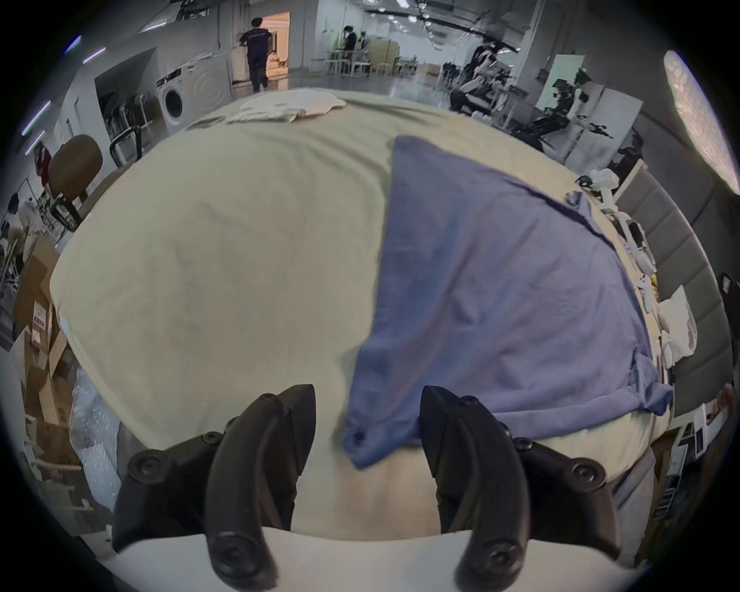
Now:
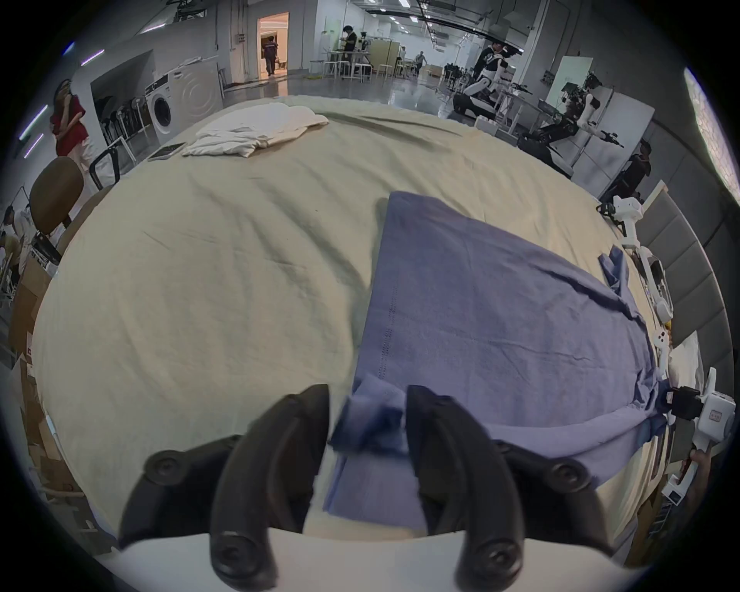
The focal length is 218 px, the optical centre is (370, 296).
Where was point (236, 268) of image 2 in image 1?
[302, 170]
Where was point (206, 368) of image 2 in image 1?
[281, 214]
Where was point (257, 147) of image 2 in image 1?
[297, 116]
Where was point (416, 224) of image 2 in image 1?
[420, 158]
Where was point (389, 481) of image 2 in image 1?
[422, 278]
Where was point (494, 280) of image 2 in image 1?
[476, 190]
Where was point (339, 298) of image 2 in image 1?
[376, 183]
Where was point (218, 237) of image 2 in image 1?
[283, 158]
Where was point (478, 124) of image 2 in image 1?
[474, 118]
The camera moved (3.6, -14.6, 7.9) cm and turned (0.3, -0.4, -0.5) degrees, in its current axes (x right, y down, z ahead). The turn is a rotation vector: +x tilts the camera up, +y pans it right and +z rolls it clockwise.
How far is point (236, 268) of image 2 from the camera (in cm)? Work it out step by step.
Match in image 1: (302, 170)
Lens distortion: too large to triangulate
Depth by eye ≈ 18.0 cm
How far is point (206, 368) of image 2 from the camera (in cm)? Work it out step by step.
Match in image 1: (281, 214)
Lens distortion: too large to triangulate
Depth by eye ≈ 13.6 cm
